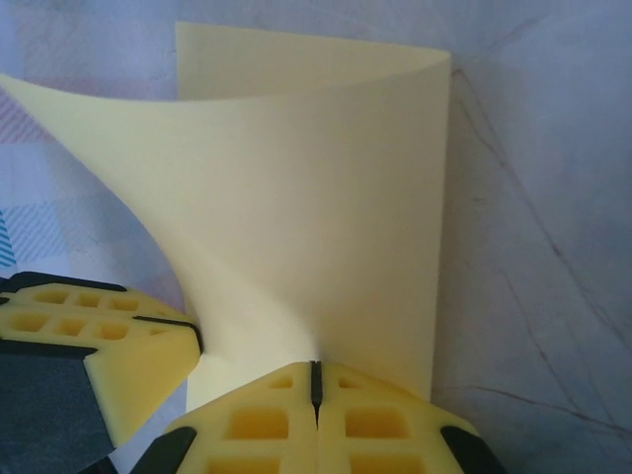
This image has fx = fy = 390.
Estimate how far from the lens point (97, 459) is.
Approximately 0.122 m
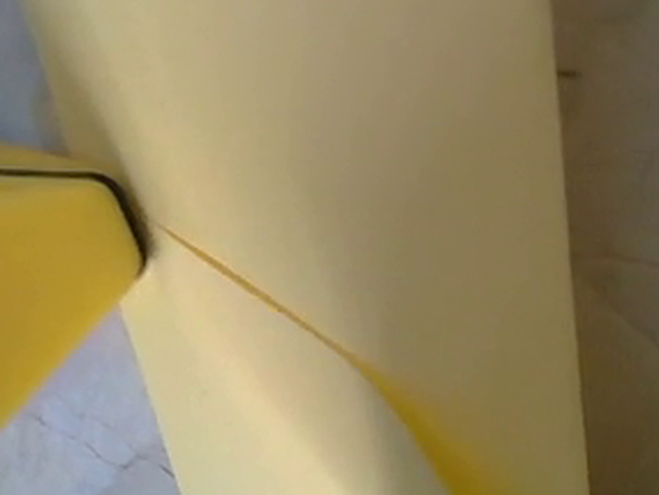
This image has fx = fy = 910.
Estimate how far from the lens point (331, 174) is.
Approximately 0.096 m
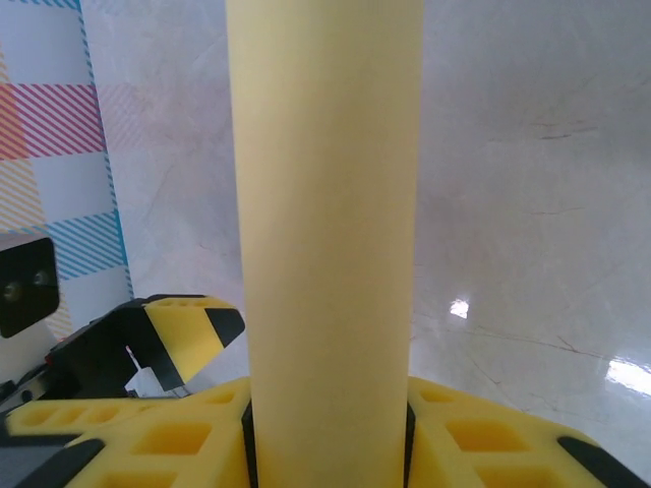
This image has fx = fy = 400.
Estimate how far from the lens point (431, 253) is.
Approximately 0.188 m
